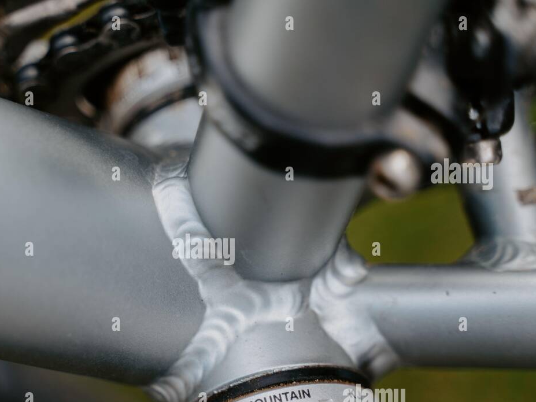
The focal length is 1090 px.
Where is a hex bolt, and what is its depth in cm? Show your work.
Location: (394, 175)
Edges: (373, 192), (414, 158)
Size in pixels = sqrt((414 - 373)^2 + (192 - 158)^2) = 53 px
Actual size ≈ 1.1 cm
Distance = focal length * actual size / size in pixels = 1090 * 1.1 / 53 = 22.6 cm
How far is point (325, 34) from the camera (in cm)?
21.7
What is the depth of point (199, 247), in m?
0.285
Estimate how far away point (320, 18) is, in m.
0.216
